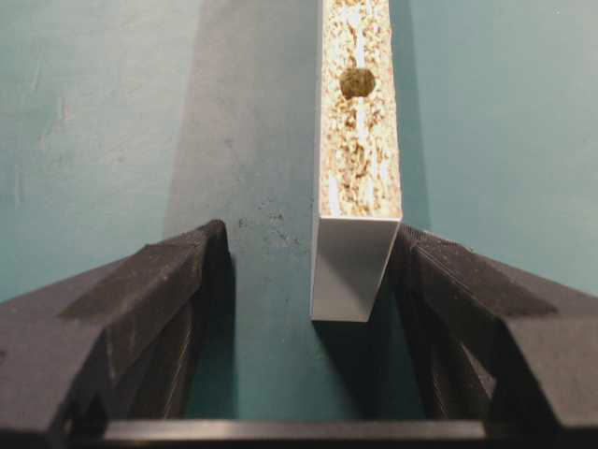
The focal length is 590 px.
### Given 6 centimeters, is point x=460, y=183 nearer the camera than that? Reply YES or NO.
NO

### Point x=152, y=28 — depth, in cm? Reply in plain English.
It's about 17.4 centimeters away.

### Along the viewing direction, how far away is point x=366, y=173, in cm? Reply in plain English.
Roughly 11.4 centimeters from the viewpoint.

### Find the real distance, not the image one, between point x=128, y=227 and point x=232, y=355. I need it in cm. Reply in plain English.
My estimate is 4.1 centimeters.

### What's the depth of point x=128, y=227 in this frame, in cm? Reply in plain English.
It's roughly 14.4 centimeters from the lens.

